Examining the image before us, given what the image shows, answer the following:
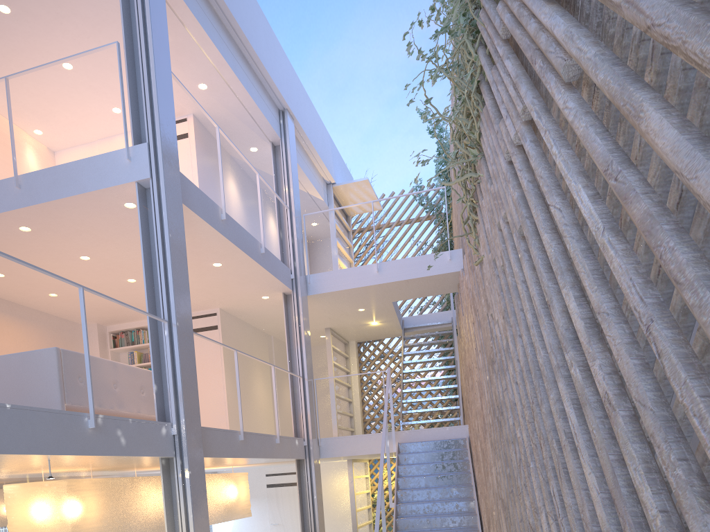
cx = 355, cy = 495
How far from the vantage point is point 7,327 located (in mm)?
4223

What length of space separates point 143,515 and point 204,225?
1.84 metres

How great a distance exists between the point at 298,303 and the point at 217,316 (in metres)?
0.77

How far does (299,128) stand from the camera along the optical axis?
4.70m

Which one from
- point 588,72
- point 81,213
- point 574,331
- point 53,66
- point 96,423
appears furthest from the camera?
point 53,66

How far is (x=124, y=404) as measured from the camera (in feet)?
9.67

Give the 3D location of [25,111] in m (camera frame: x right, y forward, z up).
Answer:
(-2.26, 3.92, 2.64)

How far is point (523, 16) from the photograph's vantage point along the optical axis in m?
1.16

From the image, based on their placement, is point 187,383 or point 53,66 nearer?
point 187,383

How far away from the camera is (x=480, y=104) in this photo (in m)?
2.04

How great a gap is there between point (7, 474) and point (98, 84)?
8.55 ft

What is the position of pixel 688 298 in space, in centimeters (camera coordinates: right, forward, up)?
(29, 50, 17)

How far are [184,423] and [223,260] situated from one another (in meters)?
1.60

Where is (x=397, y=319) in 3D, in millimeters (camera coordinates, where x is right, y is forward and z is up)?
(418, 5593, 1722)

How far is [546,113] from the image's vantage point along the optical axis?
42.3 inches

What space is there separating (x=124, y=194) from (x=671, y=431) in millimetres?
3052

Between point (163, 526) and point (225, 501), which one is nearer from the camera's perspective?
point (163, 526)

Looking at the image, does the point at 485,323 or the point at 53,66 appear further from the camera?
the point at 53,66

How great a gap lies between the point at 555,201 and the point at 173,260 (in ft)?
7.23

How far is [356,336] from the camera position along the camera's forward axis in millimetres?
6149

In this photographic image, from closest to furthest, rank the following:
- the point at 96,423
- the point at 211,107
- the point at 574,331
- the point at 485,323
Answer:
the point at 574,331 < the point at 96,423 < the point at 485,323 < the point at 211,107

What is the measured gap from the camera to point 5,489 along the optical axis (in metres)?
3.26

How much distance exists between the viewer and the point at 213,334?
4825 millimetres
